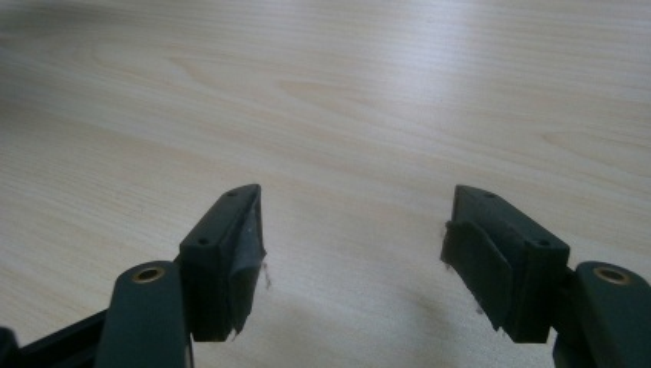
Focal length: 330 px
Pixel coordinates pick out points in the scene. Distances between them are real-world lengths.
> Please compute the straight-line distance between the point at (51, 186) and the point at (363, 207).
Around 17.0 cm.
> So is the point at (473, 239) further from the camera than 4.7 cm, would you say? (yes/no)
Yes
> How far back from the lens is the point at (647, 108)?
The point at (647, 108) sits about 16.7 cm away.
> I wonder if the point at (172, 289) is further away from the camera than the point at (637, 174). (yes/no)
No
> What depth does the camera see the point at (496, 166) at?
Approximately 15.9 cm.
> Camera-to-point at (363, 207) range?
Its depth is about 15.5 cm.
